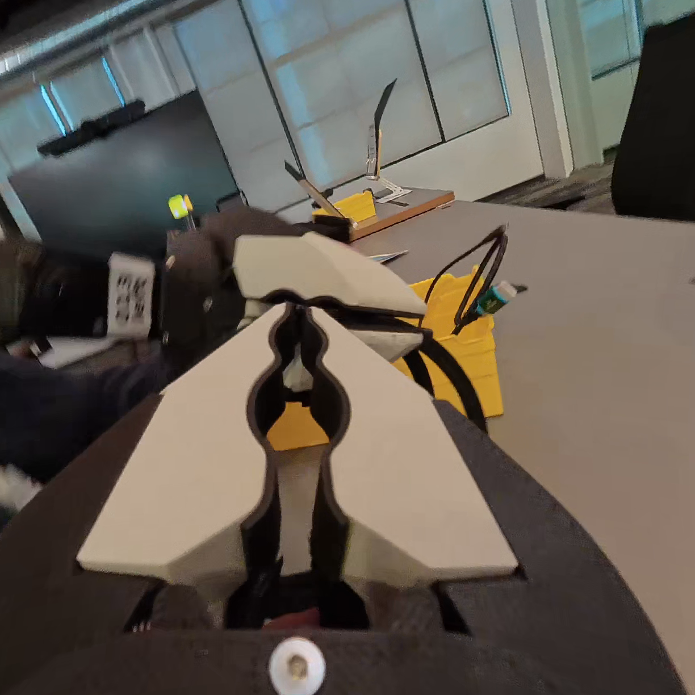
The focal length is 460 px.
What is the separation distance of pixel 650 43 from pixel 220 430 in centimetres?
158.8

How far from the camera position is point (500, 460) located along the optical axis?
84 mm

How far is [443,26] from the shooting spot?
4.75 m

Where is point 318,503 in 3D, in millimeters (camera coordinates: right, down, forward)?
(-6, 27, 79)

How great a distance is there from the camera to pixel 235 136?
190.79 inches

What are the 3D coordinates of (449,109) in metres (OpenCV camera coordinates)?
(1.002, -2.505, 5.018)

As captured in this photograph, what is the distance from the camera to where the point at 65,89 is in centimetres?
441.8

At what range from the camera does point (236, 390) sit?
9.4cm

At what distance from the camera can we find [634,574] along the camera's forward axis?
0.30 metres

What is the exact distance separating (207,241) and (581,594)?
196mm

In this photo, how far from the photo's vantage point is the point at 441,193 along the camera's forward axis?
1.95 meters

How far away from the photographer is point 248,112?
4.79 m

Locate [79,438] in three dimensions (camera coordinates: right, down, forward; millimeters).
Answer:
(-233, 78, 366)

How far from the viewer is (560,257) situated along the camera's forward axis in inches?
34.18
